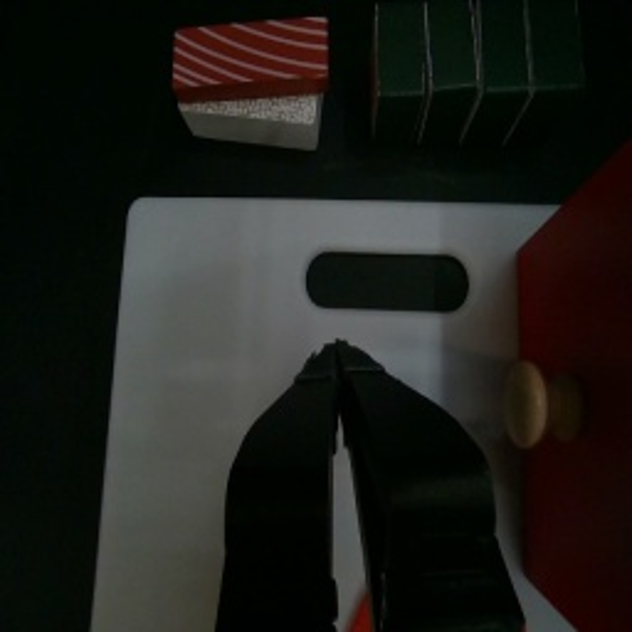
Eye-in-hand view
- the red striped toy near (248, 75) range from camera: 0.198 m
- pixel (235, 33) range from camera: 0.201 m
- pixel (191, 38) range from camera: 0.204 m
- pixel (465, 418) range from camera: 0.194 m
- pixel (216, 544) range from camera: 0.197 m
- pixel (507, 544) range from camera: 0.187 m
